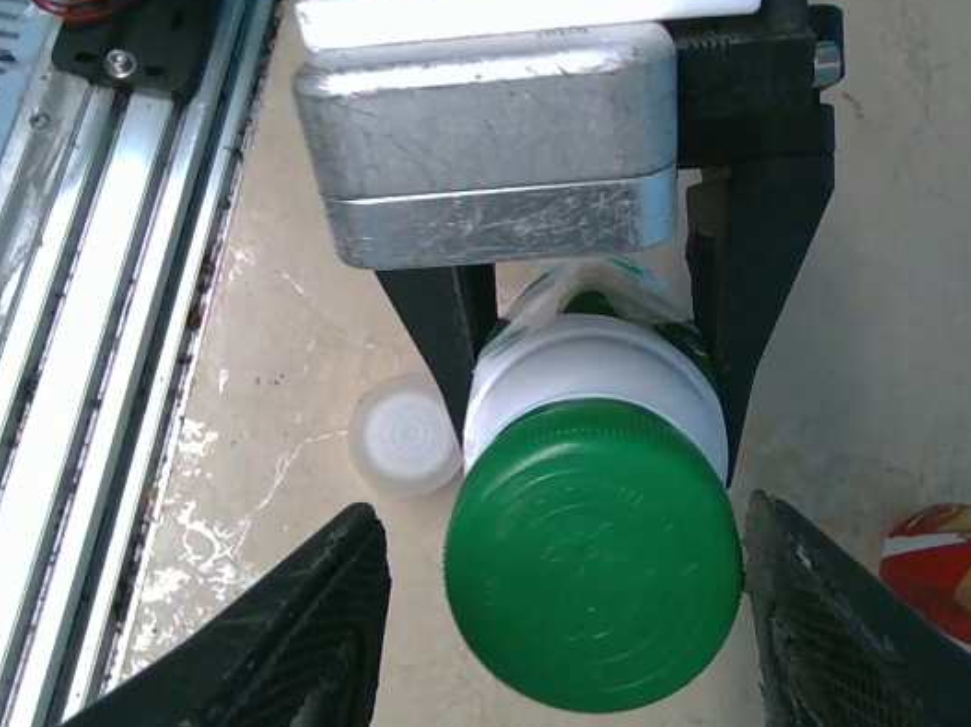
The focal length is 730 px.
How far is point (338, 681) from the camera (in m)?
0.08
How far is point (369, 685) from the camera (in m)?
0.09
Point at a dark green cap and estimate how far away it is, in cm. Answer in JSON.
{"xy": [592, 545], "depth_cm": 9.1}
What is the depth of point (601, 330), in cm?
13.2
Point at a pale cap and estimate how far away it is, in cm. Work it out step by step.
Pixel: (404, 440)
Edges: (379, 384), (423, 495)
Size in the image = √((423 − 379)² + (495 − 384)²) = 119 px
Physical size ≈ 5.8 cm
Depth = focal length × physical size / size in the image = 730 × 5.8 / 119 = 35.6 cm
